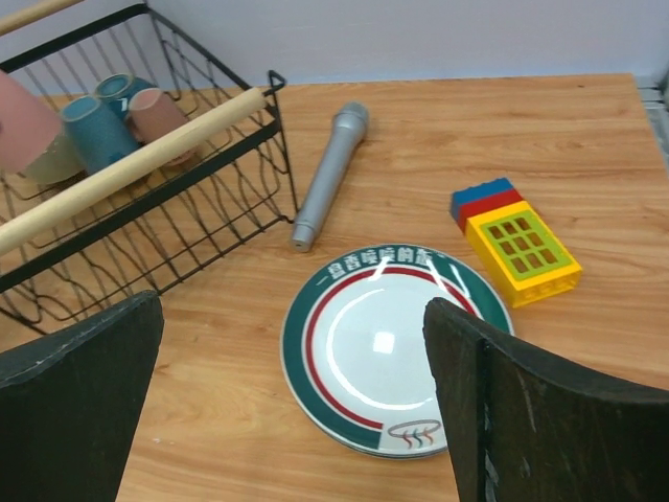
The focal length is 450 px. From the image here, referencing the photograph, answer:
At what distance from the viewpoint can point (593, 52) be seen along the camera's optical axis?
0.63 m

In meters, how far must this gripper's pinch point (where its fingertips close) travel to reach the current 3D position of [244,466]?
0.29

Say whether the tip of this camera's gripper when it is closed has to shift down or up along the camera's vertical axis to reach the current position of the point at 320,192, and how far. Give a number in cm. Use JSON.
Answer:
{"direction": "up", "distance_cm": 8.5}

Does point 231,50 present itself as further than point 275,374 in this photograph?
Yes

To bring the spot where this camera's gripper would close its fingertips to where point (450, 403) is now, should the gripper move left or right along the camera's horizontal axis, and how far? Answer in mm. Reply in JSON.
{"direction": "right", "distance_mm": 45}

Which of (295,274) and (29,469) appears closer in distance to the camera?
(29,469)

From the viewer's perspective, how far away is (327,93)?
704 mm

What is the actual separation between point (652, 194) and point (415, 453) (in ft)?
1.28

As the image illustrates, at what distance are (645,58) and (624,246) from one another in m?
0.33

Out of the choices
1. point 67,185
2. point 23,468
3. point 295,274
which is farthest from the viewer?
point 67,185

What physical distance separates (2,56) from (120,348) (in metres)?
0.96

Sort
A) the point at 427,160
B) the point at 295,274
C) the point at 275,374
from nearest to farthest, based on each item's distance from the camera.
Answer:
the point at 275,374 → the point at 295,274 → the point at 427,160

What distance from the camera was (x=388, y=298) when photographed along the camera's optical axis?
0.44 m

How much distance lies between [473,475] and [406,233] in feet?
1.36

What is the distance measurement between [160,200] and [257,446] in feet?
0.76

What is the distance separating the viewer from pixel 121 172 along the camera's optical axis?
13.03 inches

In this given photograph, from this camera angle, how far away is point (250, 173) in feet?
2.00

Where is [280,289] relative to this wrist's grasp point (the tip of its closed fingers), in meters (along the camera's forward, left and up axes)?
(0.337, 0.044, -0.024)

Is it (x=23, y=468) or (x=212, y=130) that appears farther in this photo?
(x=212, y=130)

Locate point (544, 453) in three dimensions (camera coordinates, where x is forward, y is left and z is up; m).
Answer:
(0.073, -0.033, -0.032)

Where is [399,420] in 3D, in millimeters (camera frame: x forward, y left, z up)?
(368, -53, -138)

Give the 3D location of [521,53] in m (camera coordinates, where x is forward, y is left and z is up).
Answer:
(0.644, -0.263, 0.279)

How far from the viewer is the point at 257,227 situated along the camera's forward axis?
1.761 ft

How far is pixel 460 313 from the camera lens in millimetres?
123

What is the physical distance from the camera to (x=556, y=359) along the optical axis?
0.09 m

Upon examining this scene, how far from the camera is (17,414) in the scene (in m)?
0.07

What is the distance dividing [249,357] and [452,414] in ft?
1.14
